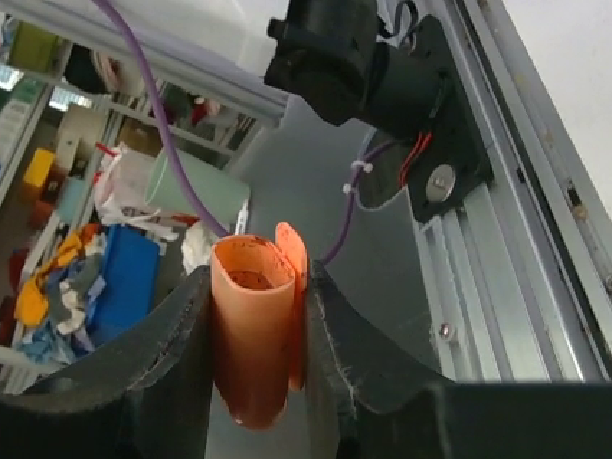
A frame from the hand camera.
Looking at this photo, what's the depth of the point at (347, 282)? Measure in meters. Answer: Close to 0.491 meters.
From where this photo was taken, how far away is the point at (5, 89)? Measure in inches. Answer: Depth: 103.3 inches.
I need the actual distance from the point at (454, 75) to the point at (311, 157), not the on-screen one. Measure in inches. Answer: 9.3 inches or so.
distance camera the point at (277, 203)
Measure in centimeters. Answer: I'd estimate 68.5 centimeters.
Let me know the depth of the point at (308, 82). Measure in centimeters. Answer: About 38.6 centimeters from the camera.
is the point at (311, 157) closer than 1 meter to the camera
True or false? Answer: True.
